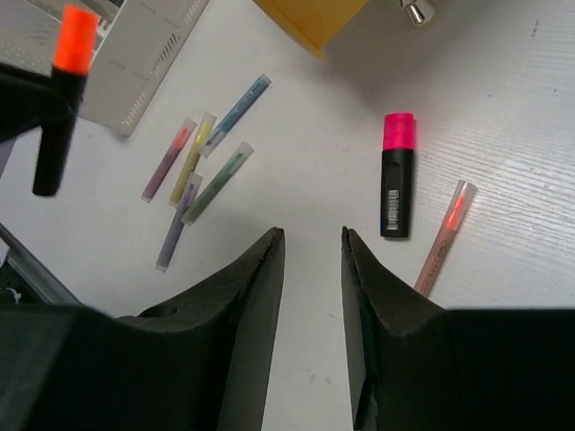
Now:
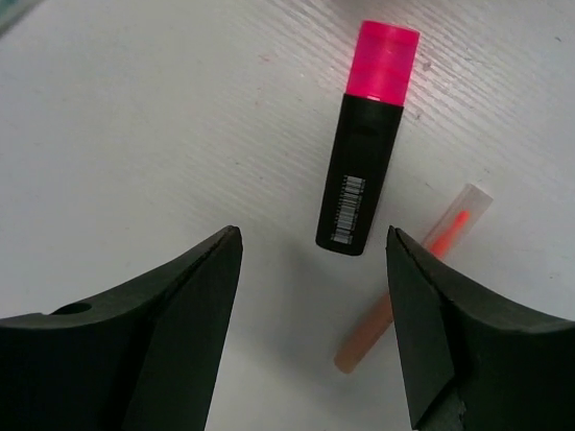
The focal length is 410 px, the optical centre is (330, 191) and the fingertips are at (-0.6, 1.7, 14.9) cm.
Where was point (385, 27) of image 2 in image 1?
[396, 115]
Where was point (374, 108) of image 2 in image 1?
[397, 153]
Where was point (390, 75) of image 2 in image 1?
[403, 136]
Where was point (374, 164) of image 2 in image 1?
[401, 181]
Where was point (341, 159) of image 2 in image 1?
[385, 182]
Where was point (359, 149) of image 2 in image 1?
[392, 175]
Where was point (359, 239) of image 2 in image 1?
[402, 225]
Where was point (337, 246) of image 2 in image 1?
[391, 233]
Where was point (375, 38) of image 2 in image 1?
[392, 121]
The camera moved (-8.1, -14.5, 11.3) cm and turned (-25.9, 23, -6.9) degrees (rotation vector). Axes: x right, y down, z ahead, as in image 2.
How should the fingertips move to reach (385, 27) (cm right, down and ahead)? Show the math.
In image 1: (396, 115)
Lens distortion: small
Corrected for the turn = (396, 115) rotated by (25.9, -23, 6.9) degrees = (247, -116)
Parallax in y = -116 - 27 = -143 px
Pixels from centre = -116 - 191 = -307 px
Depth = (focal length * move down - pixels from centre * move ahead) / parallax = (410 * (-14.5) - (-307) * 11.3) / (-143) = (-5945 - (-3469.1)) / (-143) = -2475.9 / (-143) = 17.3 cm
Right of the camera = (x - centre x) * depth / focal length = (385 - 330) * 17.3 / 410 = 2.3 cm
Down from the camera = (y - centre y) * depth / focal length = (27 - 191) * 17.3 / 410 = -6.9 cm
Offset = (right, down, depth) - fingertips = (2.3, -6.9, 17.3) - (-0.6, 1.7, 14.9) = (2.9, -8.6, 2.4) cm
If I closed now, would that point be between the fingertips? no
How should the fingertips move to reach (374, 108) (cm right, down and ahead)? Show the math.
In image 1: (397, 153)
Lens distortion: small
Corrected for the turn = (397, 153) rotated by (25.9, -23, 6.9) degrees = (242, -62)
Parallax in y = -62 - 108 = -170 px
Pixels from centre = -62 - 191 = -253 px
Depth = (focal length * move down - pixels from centre * move ahead) / parallax = (410 * (-14.5) - (-253) * 11.3) / (-170) = (-5945 - (-2858.9)) / (-170) = -3086.1 / (-170) = 18.2 cm
Right of the camera = (x - centre x) * depth / focal length = (374 - 330) * 18.2 / 410 = 2.0 cm
Down from the camera = (y - centre y) * depth / focal length = (108 - 191) * 18.2 / 410 = -3.7 cm
Offset = (right, down, depth) - fingertips = (2.0, -3.7, 18.2) - (-0.6, 1.7, 14.9) = (2.6, -5.4, 3.3) cm
If I closed now, would that point be between the fingertips? no
